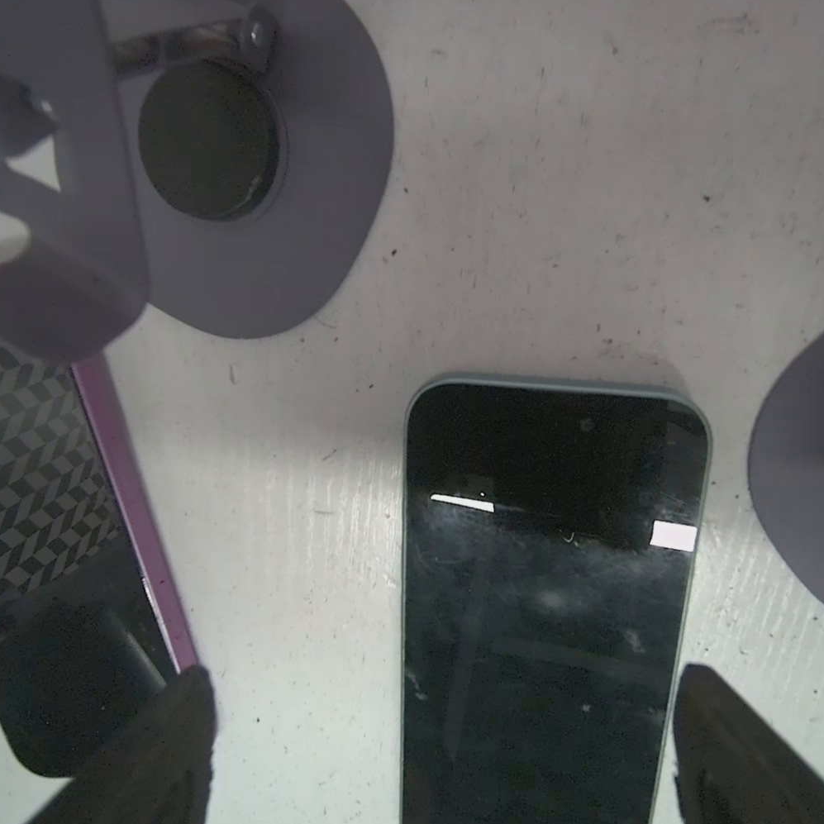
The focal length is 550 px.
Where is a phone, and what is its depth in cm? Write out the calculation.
Location: (554, 475)
Edges: (404, 615), (682, 617)
Size in the image = √((682 − 404)² + (617 − 615)²) = 278 px
Physical size ≈ 7.3 cm
Depth = focal length × physical size ÷ size in the image = 550 × 7.3 ÷ 278 = 14.4 cm
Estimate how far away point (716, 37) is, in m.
0.119
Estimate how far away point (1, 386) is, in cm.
15.0
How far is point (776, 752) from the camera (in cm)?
7.2
